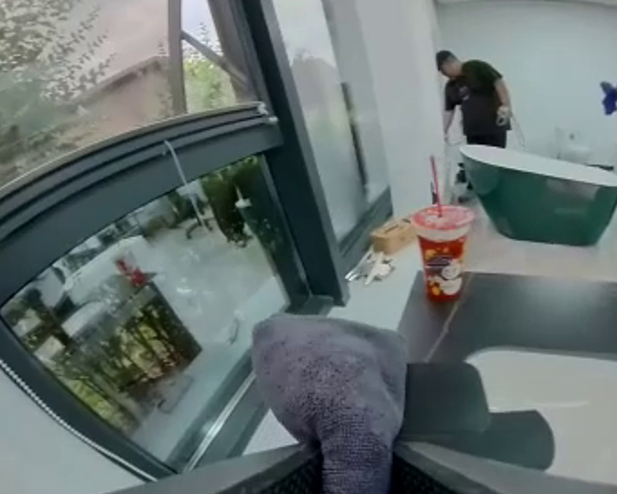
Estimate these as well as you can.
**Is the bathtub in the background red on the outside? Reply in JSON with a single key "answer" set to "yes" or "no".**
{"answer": "no"}

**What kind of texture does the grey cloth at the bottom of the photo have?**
It has a fuzzy, nubby texture like a microfiber towel.

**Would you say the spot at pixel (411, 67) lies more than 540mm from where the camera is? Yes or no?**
Yes

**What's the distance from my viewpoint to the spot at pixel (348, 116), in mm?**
1671mm

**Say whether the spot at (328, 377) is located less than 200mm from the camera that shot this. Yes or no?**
Yes

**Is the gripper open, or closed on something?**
Closed on a grey cloth

